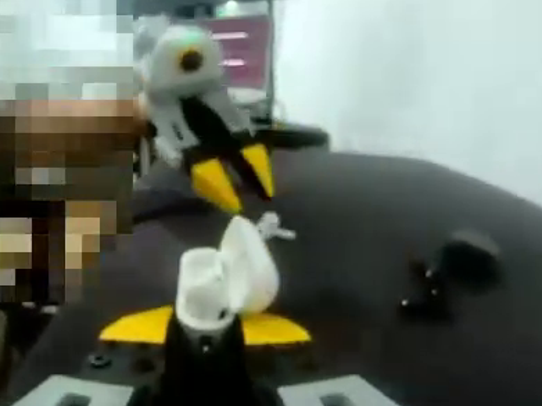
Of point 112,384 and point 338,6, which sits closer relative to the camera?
point 112,384

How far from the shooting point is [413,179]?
508 mm

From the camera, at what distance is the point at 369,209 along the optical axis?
33.0cm

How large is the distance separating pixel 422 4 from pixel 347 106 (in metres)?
0.524

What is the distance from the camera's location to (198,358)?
0.311ft

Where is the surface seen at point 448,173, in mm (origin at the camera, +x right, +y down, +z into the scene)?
(427, -56, 603)

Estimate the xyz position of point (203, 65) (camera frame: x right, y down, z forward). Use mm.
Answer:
(-58, -124, 240)

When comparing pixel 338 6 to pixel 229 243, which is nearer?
pixel 229 243

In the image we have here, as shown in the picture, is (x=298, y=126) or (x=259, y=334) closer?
(x=259, y=334)

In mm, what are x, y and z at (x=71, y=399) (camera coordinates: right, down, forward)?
(-41, 48, 44)

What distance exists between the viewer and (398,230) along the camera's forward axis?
27.4 cm

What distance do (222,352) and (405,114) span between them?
34.86 inches

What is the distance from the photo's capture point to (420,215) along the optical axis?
0.320m

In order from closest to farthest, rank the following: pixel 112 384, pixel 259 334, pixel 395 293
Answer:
pixel 112 384, pixel 259 334, pixel 395 293

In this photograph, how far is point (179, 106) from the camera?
0.257 metres

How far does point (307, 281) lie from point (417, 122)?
29.94 inches

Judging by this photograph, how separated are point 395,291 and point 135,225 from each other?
216 millimetres

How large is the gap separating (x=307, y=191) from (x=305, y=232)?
0.129 m

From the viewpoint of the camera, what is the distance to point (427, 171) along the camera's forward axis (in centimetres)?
60.2

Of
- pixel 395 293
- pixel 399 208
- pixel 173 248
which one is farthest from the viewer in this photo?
pixel 399 208

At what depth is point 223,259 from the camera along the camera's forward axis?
0.129 meters

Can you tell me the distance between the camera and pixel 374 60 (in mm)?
855

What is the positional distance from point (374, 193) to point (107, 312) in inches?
14.29
